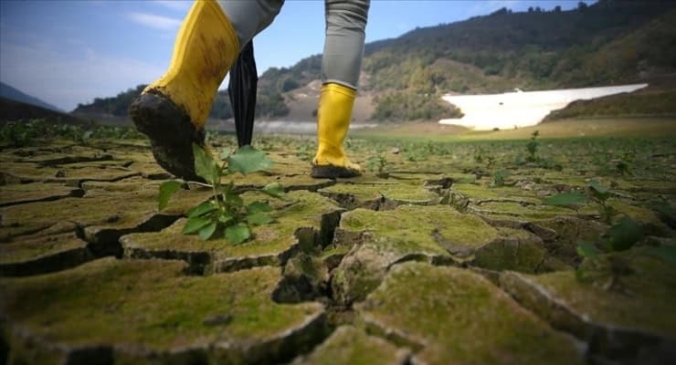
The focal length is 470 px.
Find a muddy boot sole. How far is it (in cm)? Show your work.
Position in the image: (168, 133)
Edge pixels: (142, 94), (199, 181)
Size in the image = sqrt((199 - 142)^2 + (181 - 94)^2) = 104 px
Real size ≈ 21.9 cm
Depth = focal length * real size / size in the image = 470 * 21.9 / 104 = 99.0 cm
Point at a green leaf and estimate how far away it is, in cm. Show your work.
Position in the image: (248, 161)
Edge pixels: (227, 161), (270, 161)
Size in the image = 270 - 227 = 43 px
Real size ≈ 7.2 cm
Depth = focal length * real size / size in the image = 470 * 7.2 / 43 = 78.7 cm
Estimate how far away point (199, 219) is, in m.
0.818
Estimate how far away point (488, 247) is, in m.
0.807
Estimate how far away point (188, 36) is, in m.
1.029
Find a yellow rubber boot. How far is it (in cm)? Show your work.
Position in the image: (333, 132)
Edge pixels: (332, 178), (335, 84)
Size in the image = sqrt((335 - 332)^2 + (178 - 84)^2) = 94 px
Real size ≈ 29.8 cm
Depth = focal length * real size / size in the image = 470 * 29.8 / 94 = 149.0 cm
